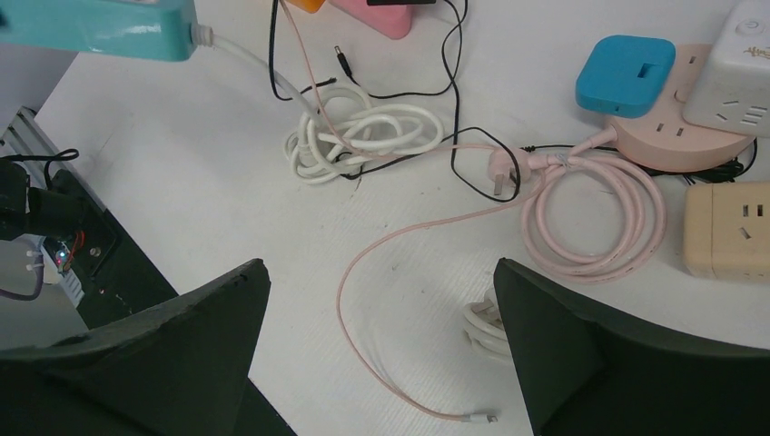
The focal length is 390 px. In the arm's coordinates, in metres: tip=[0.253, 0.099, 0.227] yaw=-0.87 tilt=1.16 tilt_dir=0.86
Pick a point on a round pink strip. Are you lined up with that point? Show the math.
Round pink strip: pixel (672, 136)
Spot straight below the gripper: (472, 299)
Error right in the image ≈ 0.156 m
Error up in the image ≈ 0.107 m
Image right, in the arm's axes = (cos(yaw), sin(yaw)) = (cos(-0.87), sin(-0.87)) = (0.645, -0.764)
Image up, in the arm's axes = (-sin(yaw), cos(yaw)) = (0.764, 0.645)
Move = error right × image right + error up × image up = 0.156 × (0.645, -0.764) + 0.107 × (0.764, 0.645) = (0.182, -0.050) m
Goal = tip + move = (0.253, 0.099) + (0.182, -0.050) = (0.435, 0.049) m
Length of the move = √(0.182² + (-0.050)²) = 0.189 m
Lined up (within 0.02 m)? 0.189 ≥ 0.02, so no
